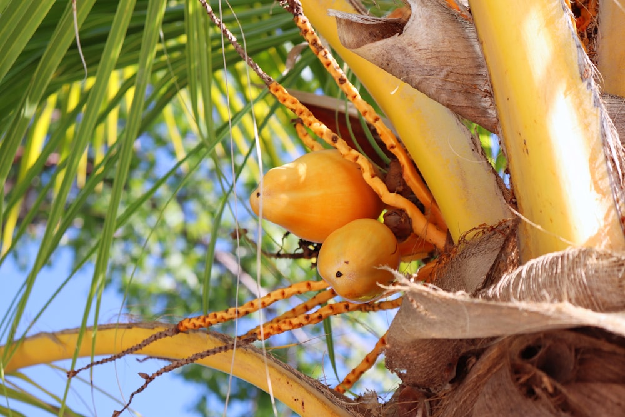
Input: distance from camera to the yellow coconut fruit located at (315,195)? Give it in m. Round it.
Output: 1.53 m
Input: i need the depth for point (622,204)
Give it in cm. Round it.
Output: 122 cm
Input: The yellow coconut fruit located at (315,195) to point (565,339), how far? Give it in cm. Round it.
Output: 49 cm
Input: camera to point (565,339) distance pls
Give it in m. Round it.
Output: 1.16 m
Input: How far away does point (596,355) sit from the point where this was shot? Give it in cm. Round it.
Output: 115 cm
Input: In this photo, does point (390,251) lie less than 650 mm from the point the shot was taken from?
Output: no
